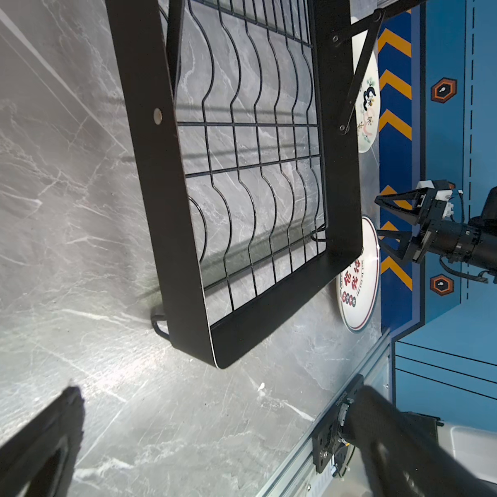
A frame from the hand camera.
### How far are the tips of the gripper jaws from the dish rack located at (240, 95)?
27.6 cm

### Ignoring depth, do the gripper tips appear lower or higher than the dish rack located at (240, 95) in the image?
lower

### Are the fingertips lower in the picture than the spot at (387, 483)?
no

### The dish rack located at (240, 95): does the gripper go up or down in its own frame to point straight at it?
up

